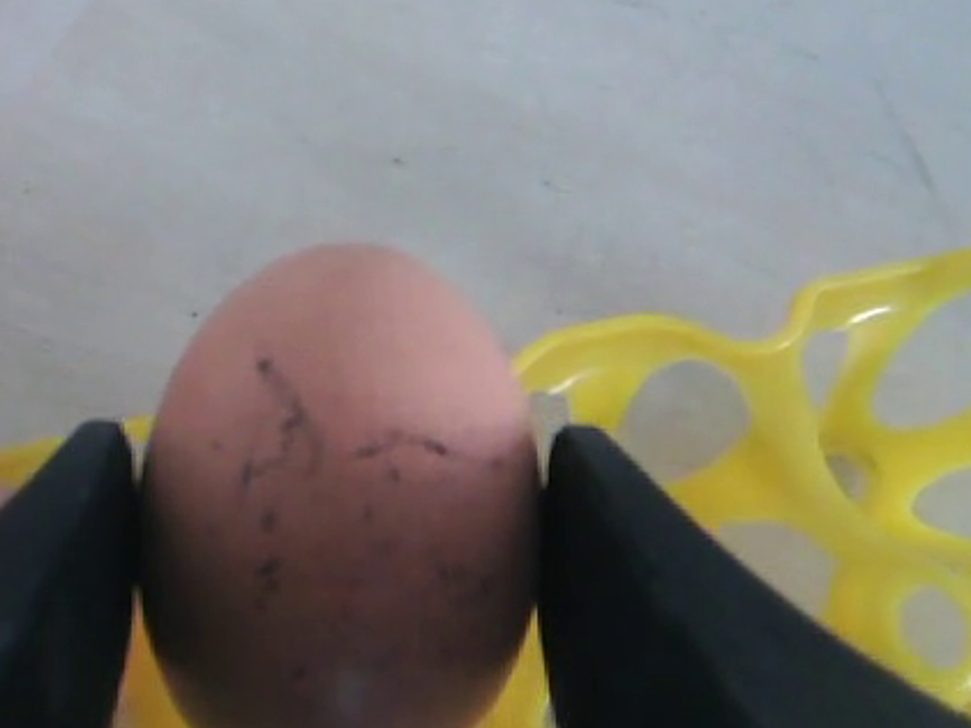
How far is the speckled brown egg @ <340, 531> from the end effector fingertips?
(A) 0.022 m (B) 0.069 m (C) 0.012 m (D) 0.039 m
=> A
